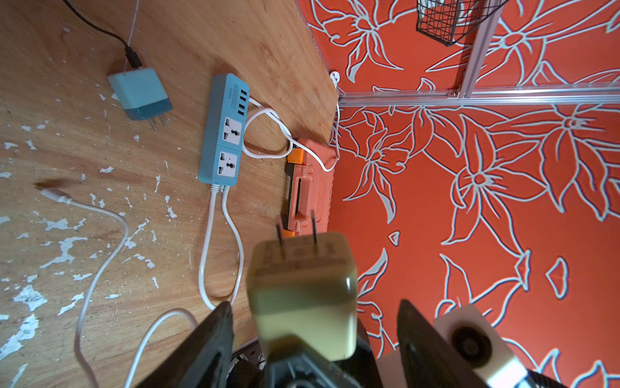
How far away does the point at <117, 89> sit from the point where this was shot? 0.226 m
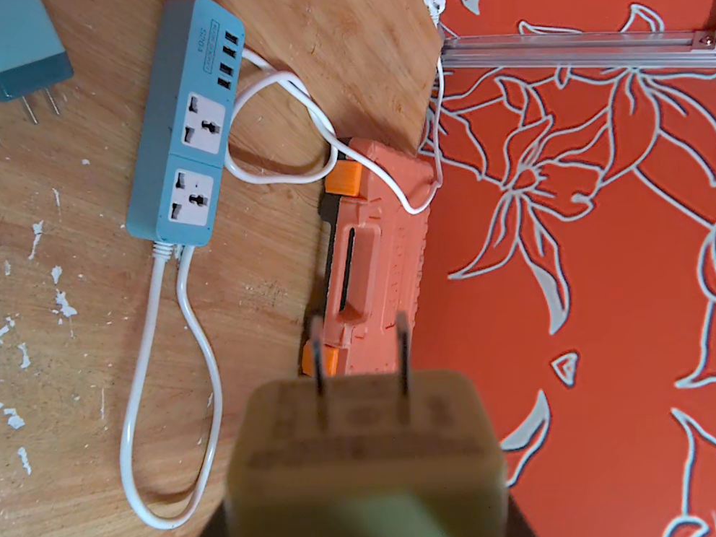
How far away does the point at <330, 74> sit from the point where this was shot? 0.510 m
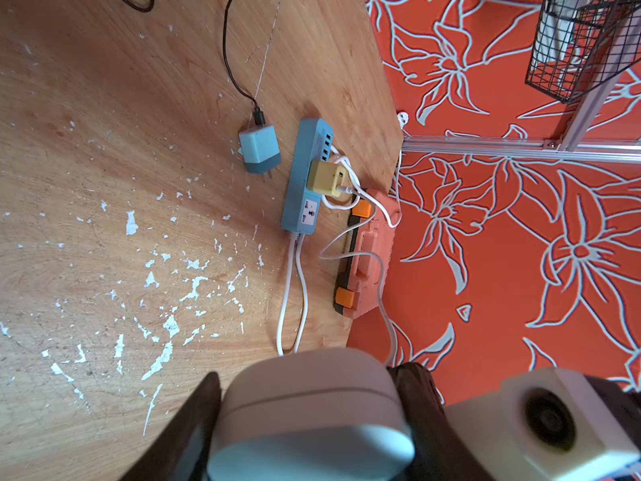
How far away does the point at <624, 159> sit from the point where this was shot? 0.684 m
